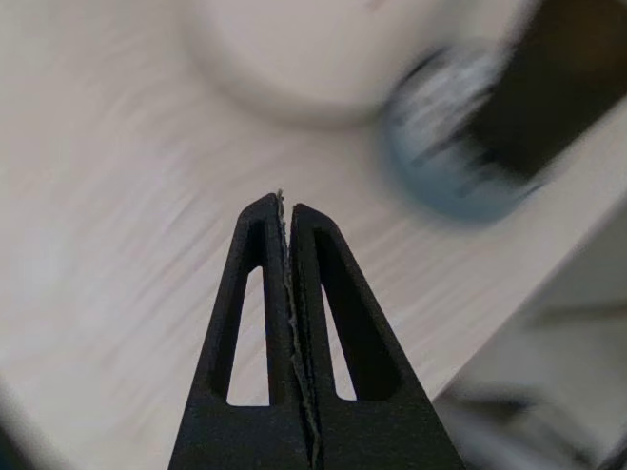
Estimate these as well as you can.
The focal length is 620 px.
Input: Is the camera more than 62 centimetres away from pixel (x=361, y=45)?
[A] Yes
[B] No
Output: B
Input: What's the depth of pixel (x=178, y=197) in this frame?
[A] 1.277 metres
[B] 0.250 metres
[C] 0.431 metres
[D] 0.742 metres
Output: C
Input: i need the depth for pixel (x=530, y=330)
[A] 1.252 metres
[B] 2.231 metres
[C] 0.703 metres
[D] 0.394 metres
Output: A
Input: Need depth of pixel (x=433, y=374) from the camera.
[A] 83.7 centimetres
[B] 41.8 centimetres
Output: B
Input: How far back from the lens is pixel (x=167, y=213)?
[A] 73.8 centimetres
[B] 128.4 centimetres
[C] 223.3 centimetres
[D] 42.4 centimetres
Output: D
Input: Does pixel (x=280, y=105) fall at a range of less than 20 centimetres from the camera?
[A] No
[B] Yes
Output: A
